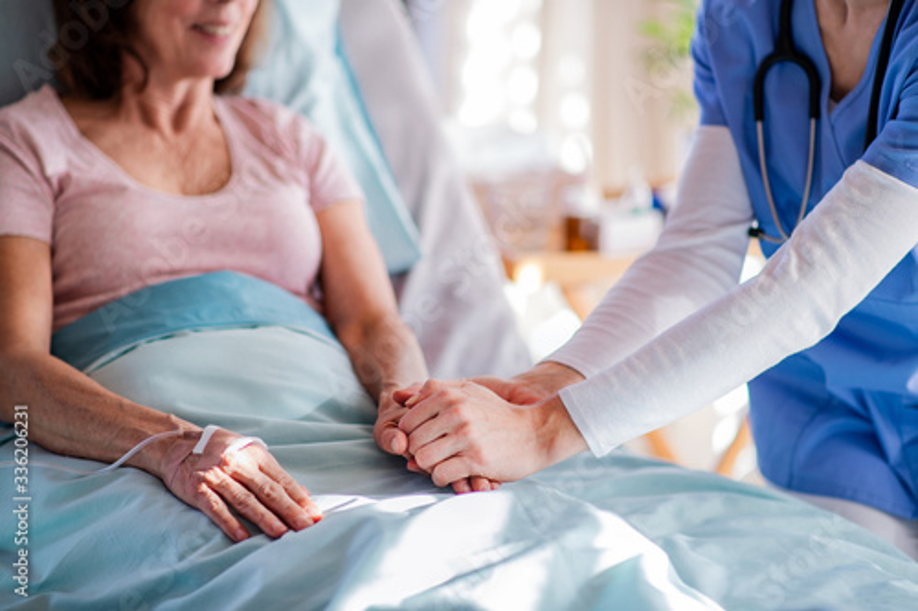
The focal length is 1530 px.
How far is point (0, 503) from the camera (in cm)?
157.4
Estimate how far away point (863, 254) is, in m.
1.54
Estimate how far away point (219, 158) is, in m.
1.97
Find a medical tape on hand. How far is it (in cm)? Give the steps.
Position in the image: (232, 446)
Edges: (199, 441), (267, 444)
Size in pixels = √((267 - 199)² + (444 - 441)²) = 68 px
Actual size ≈ 7.0 cm
Depth = focal length · actual size / size in pixels = 1530 · 7.0 / 68 = 157.5 cm
